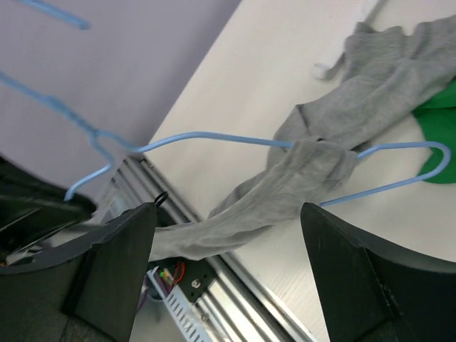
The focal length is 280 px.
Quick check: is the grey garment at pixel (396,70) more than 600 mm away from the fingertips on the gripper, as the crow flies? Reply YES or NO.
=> NO
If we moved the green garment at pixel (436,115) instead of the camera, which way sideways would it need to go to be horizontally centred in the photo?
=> left
